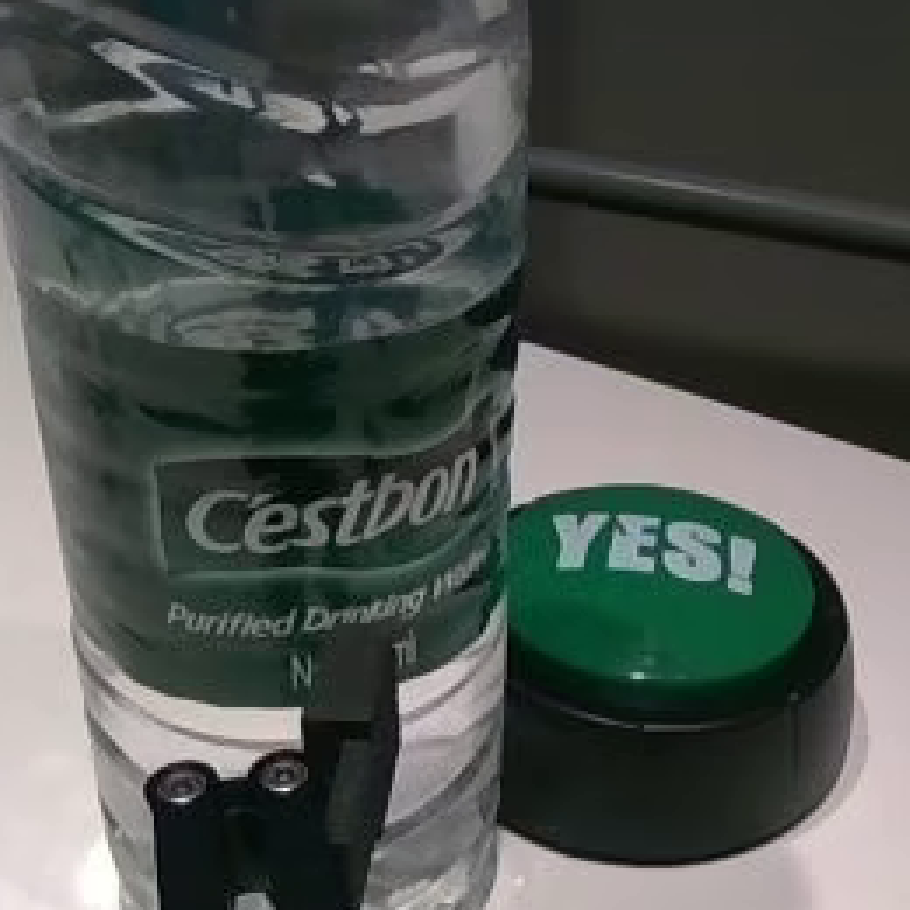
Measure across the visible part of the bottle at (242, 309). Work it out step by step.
Actual size ≈ 5.7 cm
Edge pixels: (22, 309), (512, 309)
Apparent size = 512 - 22 = 490 px
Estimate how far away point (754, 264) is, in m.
0.83
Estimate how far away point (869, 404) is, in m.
0.85
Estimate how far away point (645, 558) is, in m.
0.27
